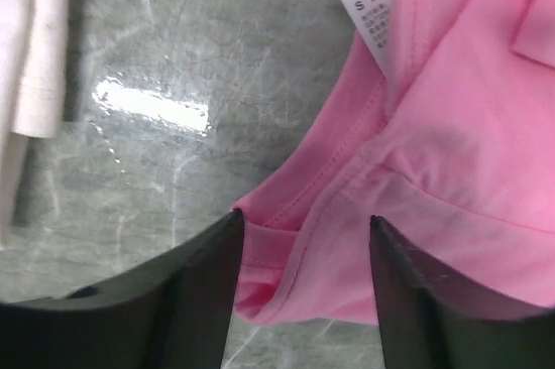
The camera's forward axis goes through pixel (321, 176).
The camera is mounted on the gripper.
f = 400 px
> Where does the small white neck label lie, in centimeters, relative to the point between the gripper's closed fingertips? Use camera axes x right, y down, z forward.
[2.1, -7.7, -1.5]
